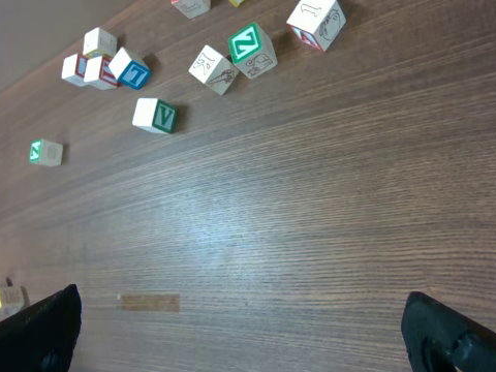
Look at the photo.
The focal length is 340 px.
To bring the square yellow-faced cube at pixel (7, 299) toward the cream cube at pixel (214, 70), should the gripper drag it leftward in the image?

no

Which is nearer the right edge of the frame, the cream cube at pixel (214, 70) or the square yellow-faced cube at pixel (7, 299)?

the cream cube

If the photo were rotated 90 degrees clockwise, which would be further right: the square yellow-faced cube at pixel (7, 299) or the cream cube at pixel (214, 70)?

the cream cube

